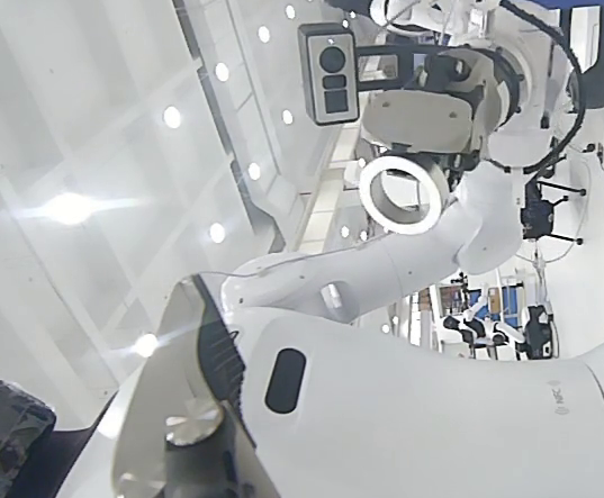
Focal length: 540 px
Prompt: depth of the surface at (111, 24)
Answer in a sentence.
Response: That's 5.22 m.

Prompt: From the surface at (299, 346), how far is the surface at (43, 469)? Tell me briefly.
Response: Just about 0.24 m.

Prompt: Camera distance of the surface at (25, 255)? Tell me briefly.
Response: Maybe 4.32 m.

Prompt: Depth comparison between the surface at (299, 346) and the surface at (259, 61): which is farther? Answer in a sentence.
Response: That's the surface at (259, 61).

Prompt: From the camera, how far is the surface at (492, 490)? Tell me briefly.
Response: Looks like 0.38 m.

